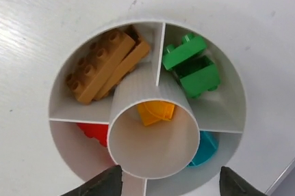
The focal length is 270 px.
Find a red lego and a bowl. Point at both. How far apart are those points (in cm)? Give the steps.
Red lego: pixel (93, 132), depth ≈ 23.4 cm
Bowl: pixel (166, 187), depth ≈ 24.8 cm
Offset across the image ≈ 8.0 cm
Depth offset = 24.8 − 23.4 = 1.4 cm
Distance = √(offset across the image² + depth offset²) = √(8.0² + 1.4²) = 8.1 cm
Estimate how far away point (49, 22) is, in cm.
24.1
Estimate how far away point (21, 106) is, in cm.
27.4
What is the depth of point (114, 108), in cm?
18.7
